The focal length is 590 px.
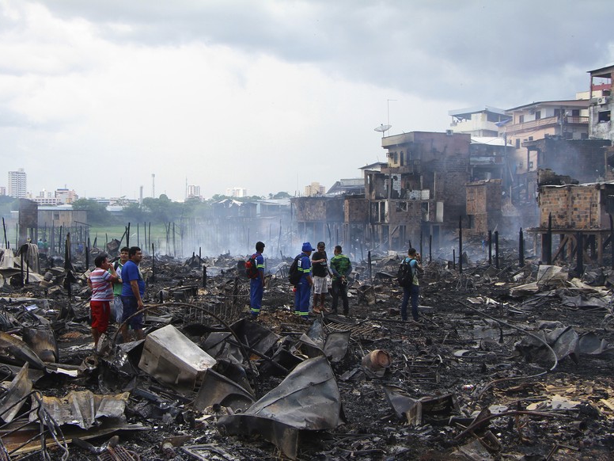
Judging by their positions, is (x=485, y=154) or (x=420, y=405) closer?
(x=420, y=405)

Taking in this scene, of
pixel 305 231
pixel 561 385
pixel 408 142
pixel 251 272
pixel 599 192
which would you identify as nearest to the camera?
pixel 561 385

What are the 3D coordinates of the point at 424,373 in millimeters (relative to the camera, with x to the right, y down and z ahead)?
(1682, 2047, 8477)

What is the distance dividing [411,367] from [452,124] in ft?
238

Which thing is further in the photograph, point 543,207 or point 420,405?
point 543,207

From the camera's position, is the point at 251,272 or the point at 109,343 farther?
the point at 251,272

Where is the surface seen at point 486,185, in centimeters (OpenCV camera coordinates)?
(1267, -316, 4197)

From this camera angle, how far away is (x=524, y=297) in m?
16.9

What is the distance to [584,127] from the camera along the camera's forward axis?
2243 inches

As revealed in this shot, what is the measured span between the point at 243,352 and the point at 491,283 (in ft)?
50.9

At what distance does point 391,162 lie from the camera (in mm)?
50081

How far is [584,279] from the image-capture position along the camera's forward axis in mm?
19243

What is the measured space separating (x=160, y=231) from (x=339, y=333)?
66366 millimetres

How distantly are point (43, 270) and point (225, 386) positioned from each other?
19.4 meters

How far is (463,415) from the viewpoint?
21.0ft

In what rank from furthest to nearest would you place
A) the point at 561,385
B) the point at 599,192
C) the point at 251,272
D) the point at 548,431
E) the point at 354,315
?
the point at 599,192
the point at 354,315
the point at 251,272
the point at 561,385
the point at 548,431

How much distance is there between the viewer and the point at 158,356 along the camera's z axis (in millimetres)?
7162

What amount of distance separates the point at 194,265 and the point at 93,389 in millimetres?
23512

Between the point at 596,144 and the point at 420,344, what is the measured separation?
41.8 metres

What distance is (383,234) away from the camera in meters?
47.4

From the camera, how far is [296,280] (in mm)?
11975

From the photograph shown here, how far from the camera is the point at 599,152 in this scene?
46.3 meters

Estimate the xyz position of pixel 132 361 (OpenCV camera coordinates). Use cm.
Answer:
(-221, 166, 738)
